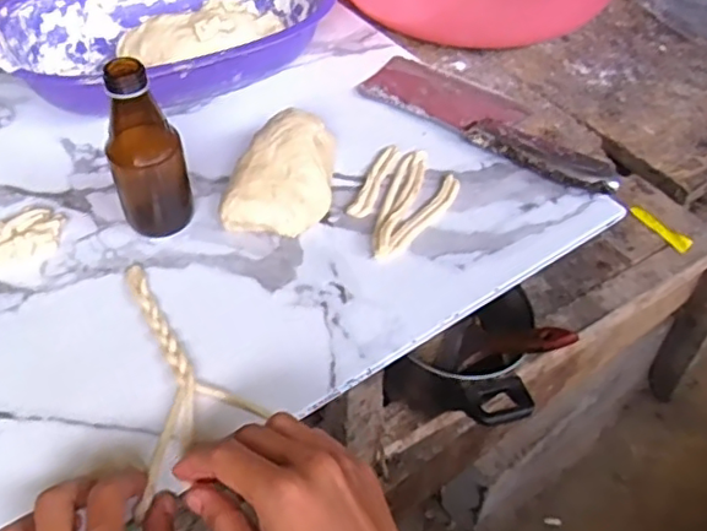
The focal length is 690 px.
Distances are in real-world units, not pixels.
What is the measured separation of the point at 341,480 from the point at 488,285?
0.685ft

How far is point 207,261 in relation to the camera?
1.625 ft

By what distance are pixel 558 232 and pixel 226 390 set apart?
27.6cm

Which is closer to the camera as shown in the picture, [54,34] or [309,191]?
[309,191]

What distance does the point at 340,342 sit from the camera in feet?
1.489

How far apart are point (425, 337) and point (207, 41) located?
32.7 centimetres

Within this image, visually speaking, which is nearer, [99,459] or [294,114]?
[99,459]

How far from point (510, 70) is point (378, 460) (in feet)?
1.415

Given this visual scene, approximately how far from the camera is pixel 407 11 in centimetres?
67.2

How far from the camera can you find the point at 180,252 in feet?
1.643

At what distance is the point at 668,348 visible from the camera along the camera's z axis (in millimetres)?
1330

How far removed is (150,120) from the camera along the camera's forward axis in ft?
1.479

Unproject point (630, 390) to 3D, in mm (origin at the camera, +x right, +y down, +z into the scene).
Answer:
(553, 246, 1420)

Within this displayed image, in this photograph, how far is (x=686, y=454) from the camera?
1.386 meters

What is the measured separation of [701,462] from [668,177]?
998 mm

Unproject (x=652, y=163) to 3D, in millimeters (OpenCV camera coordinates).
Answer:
(259, -89, 599)

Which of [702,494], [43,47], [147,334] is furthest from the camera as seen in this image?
[702,494]

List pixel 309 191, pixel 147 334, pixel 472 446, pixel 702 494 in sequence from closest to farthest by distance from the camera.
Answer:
pixel 147 334
pixel 309 191
pixel 472 446
pixel 702 494

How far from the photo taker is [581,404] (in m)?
1.201

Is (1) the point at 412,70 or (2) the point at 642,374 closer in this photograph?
(1) the point at 412,70

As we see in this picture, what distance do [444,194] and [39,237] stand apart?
1.005 feet

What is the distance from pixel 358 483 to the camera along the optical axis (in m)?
0.344

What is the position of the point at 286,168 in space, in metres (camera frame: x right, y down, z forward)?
(-0.051, -0.074, 0.514)
